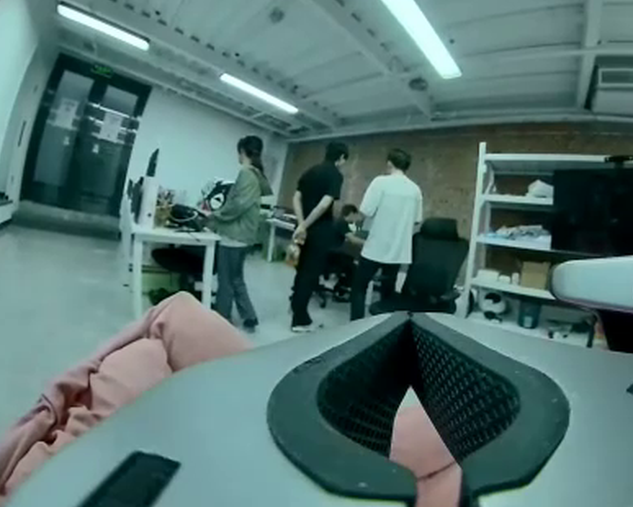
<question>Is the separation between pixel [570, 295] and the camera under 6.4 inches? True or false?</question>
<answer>true</answer>
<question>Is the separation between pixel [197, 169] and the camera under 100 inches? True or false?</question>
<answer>false</answer>
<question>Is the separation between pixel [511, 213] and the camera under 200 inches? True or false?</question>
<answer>true</answer>
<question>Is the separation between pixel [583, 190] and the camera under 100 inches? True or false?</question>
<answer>true</answer>
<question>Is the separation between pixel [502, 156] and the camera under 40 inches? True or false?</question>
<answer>false</answer>
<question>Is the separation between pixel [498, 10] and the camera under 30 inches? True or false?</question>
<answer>false</answer>
